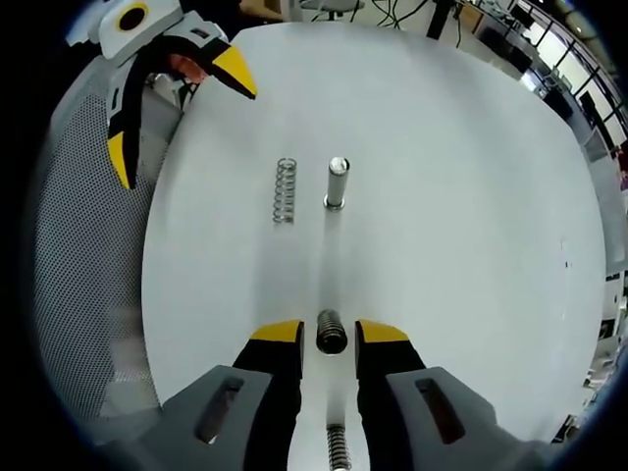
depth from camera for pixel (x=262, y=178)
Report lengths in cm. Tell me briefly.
Maybe 17 centimeters.
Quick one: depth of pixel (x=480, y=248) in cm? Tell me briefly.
That's 16 centimeters.
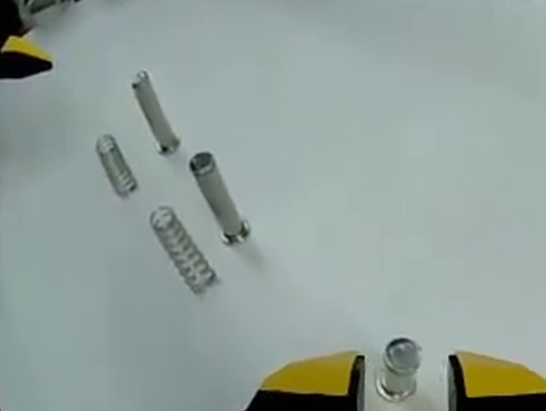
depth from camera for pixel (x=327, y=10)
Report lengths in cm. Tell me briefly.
Maybe 35 centimeters.
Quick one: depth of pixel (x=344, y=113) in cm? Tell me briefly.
That's 26 centimeters.
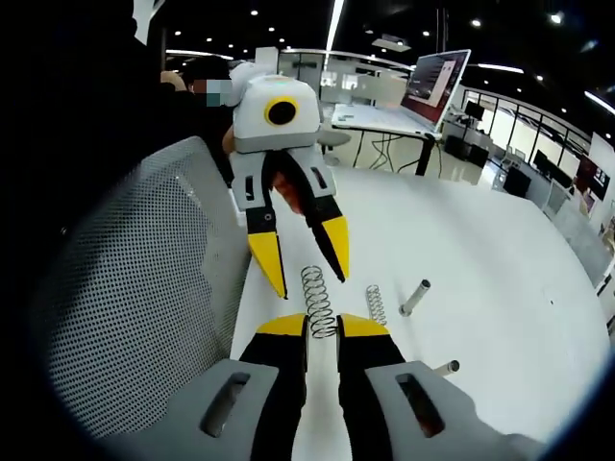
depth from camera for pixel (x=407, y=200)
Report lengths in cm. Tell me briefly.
Maybe 43 centimeters.
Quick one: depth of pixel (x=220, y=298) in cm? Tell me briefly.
That's 21 centimeters.
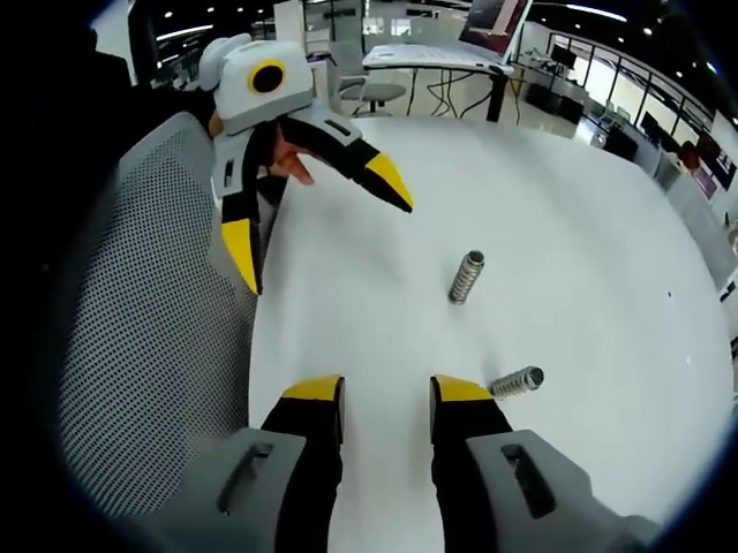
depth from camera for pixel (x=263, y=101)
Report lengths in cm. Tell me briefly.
Maybe 14 centimeters.
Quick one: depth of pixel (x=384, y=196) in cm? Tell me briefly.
That's 18 centimeters.
